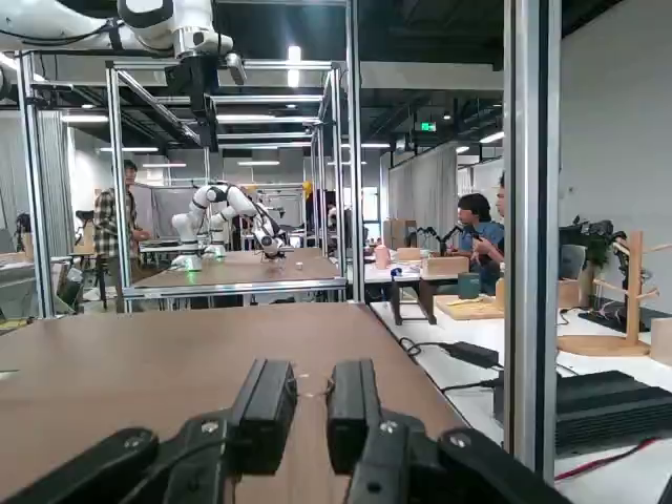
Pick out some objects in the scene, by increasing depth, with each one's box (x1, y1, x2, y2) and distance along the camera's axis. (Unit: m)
black power adapter: [439, 341, 500, 369], 0.922 m
wooden mug rack: [558, 231, 672, 356], 0.998 m
wooden tray: [434, 295, 504, 320], 1.414 m
wooden box: [558, 279, 581, 309], 1.449 m
dark green cup: [458, 273, 481, 299], 1.571 m
wooden box: [422, 256, 469, 277], 2.447 m
pink cup: [374, 245, 392, 270], 2.788 m
wooden box: [396, 248, 422, 261], 2.912 m
wooden box: [0, 252, 28, 266], 4.040 m
cardboard box: [74, 223, 94, 255], 5.078 m
cardboard box: [383, 219, 417, 250], 6.285 m

